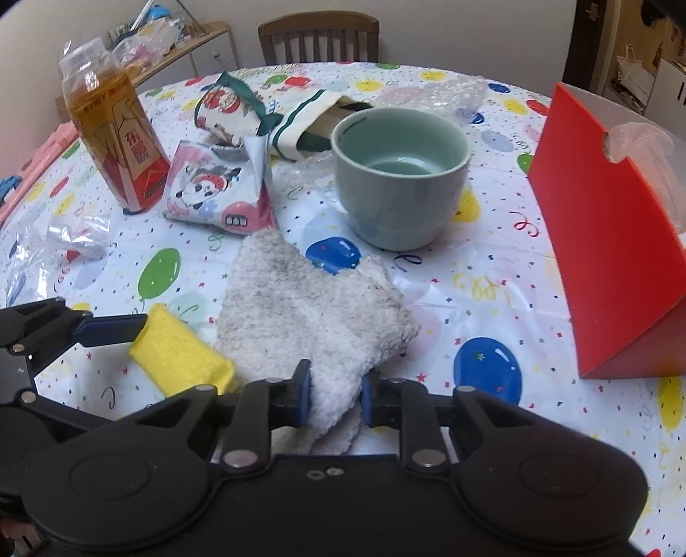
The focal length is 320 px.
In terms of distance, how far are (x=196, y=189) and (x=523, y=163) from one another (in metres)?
0.32

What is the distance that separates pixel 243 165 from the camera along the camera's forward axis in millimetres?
248

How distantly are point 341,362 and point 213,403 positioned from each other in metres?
0.06

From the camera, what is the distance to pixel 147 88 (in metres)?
0.60

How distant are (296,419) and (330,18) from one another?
3.904ft

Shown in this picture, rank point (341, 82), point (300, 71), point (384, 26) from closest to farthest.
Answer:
point (341, 82) → point (300, 71) → point (384, 26)

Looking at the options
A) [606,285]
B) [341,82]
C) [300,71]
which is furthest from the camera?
[300,71]

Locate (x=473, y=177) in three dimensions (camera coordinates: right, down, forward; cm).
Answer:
(12.6, -10.7, 26.2)

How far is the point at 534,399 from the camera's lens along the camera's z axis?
15.3 cm

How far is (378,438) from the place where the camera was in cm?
15.0

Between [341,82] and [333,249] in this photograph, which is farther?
[341,82]

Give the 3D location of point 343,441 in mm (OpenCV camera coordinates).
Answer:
(3, 66, 133)

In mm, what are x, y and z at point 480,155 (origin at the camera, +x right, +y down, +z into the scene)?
(146, -140, 280)

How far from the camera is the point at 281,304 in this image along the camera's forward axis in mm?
166

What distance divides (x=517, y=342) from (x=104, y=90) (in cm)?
36.7

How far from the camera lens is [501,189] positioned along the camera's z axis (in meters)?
0.25

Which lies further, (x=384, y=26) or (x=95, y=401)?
(x=384, y=26)

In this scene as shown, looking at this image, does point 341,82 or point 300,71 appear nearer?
point 341,82

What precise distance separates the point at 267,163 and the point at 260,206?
0.04m

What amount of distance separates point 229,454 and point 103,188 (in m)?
0.43

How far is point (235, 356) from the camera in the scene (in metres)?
0.15

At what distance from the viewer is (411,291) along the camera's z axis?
20.1cm

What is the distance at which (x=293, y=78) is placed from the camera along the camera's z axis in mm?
419
